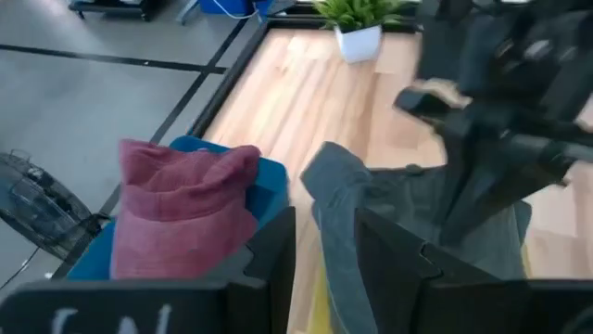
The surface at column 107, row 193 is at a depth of 1.7 metres.
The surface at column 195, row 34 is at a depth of 2.6 metres.
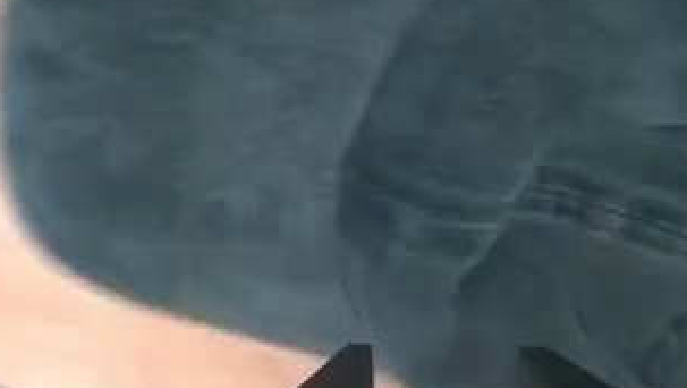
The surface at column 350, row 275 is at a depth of 0.2 metres.
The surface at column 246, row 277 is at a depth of 0.2 metres.
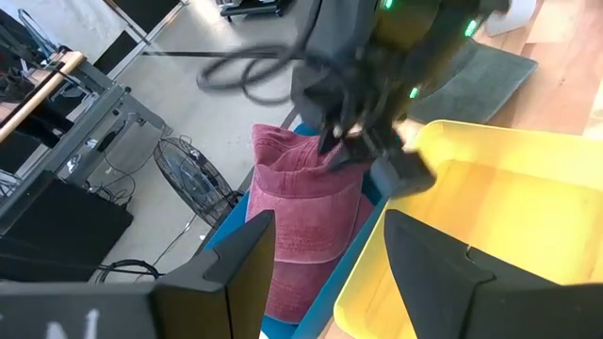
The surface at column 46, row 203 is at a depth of 1.8 metres.
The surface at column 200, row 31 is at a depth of 3.9 metres.
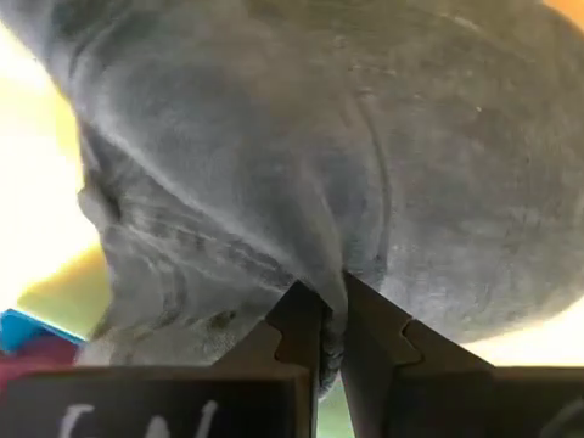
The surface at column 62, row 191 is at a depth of 0.2 metres.
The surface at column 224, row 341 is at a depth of 0.1 metres.
